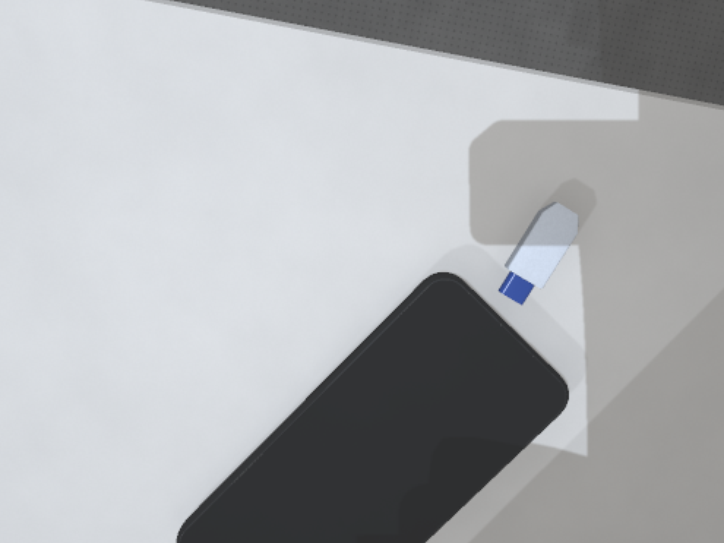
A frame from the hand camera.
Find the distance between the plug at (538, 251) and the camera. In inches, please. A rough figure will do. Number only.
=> 10
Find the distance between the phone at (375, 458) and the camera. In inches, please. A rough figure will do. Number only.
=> 10
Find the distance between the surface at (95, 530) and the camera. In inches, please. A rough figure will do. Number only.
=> 11
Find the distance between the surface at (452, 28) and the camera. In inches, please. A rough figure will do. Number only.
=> 37
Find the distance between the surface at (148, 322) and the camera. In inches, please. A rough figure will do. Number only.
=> 10
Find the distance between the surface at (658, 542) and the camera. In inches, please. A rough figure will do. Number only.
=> 11
